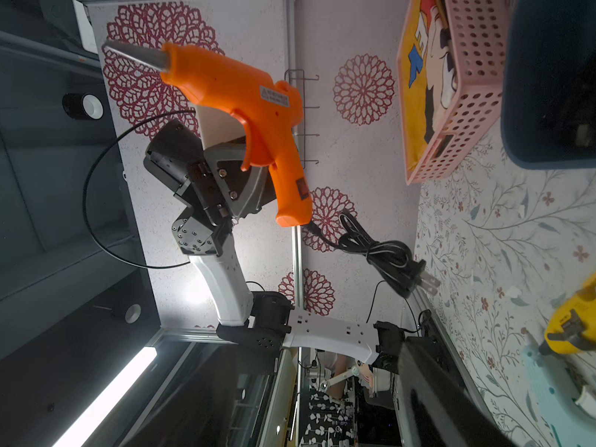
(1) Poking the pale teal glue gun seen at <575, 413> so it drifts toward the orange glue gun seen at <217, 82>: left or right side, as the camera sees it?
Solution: right
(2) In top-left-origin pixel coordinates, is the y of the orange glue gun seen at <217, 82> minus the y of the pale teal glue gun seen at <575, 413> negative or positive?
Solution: negative
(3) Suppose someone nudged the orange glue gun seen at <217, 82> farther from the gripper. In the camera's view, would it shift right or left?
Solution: left
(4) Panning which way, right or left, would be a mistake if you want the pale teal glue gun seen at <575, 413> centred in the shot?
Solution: left
